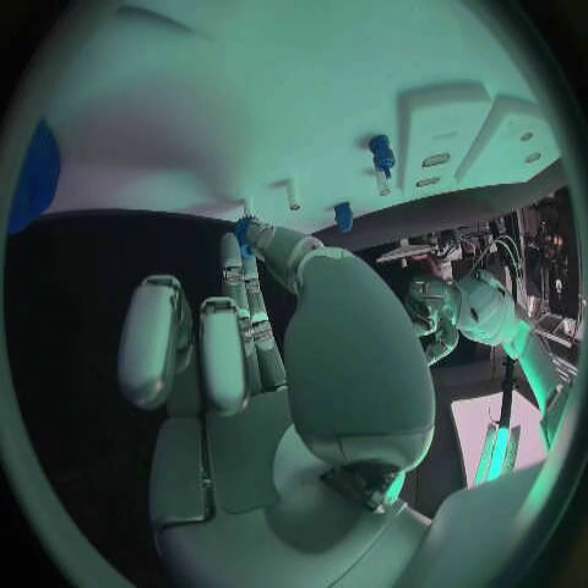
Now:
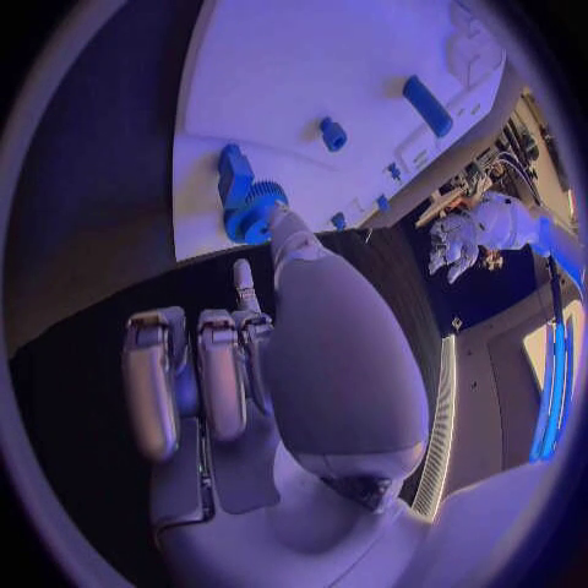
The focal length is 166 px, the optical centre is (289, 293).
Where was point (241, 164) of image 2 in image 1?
moved
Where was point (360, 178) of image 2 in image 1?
[293, 117]
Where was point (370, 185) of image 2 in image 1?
[323, 162]
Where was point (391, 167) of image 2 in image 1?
[379, 140]
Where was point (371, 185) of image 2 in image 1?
[326, 164]
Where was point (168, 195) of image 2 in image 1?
moved
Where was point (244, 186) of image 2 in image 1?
moved
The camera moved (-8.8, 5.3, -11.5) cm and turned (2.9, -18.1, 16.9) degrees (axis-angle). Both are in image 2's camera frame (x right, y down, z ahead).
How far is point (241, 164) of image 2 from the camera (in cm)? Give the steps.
Match in image 1: it moved, so can't triangulate
Depth ≈ 7.4 cm
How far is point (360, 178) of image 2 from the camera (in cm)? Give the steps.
Match in image 1: (293, 117)
Lens distortion: too large to triangulate
Depth ≈ 17.9 cm
